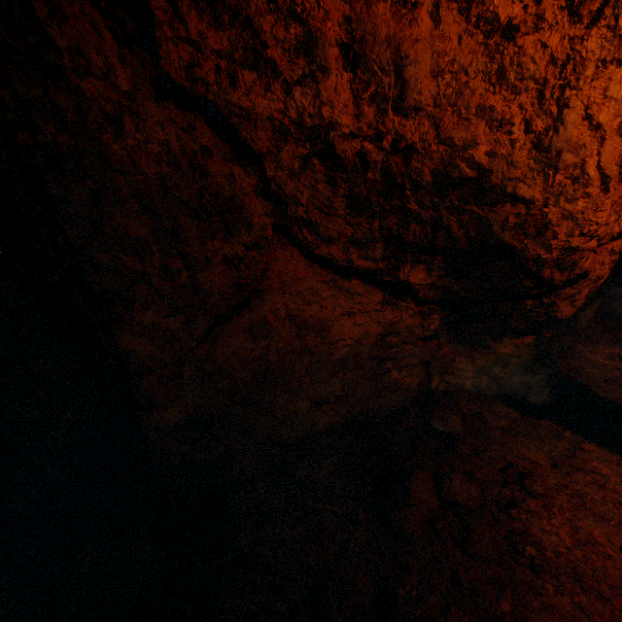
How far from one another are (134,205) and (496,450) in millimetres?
3127

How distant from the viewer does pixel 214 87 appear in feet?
4.57

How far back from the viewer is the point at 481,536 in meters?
1.98

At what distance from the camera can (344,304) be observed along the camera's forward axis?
2.27 metres

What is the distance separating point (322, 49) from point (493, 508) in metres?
2.81

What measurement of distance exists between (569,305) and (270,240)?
2094 millimetres

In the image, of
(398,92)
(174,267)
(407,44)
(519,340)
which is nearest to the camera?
(407,44)

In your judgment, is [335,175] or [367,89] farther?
[335,175]

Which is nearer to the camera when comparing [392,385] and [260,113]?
[260,113]

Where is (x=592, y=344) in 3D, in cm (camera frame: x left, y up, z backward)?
(-312, -37, -345)

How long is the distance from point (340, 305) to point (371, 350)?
1.71ft

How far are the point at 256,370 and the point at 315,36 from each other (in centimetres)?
190

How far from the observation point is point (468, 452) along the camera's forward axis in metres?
2.52

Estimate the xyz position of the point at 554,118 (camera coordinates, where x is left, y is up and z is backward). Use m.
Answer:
(-1.09, 0.86, -1.39)

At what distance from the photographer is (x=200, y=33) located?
1.28 m

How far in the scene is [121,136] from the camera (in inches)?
59.1

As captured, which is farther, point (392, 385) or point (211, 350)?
point (392, 385)

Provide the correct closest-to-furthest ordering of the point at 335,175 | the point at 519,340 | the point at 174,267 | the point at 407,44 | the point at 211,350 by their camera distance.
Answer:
the point at 407,44
the point at 335,175
the point at 174,267
the point at 211,350
the point at 519,340

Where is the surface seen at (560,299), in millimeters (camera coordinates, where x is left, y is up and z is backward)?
(-1685, 76, -2102)

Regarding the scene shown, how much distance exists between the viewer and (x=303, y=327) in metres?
2.29

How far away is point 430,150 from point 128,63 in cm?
140

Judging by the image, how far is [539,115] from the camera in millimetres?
1391

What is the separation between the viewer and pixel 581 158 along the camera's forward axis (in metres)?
1.45
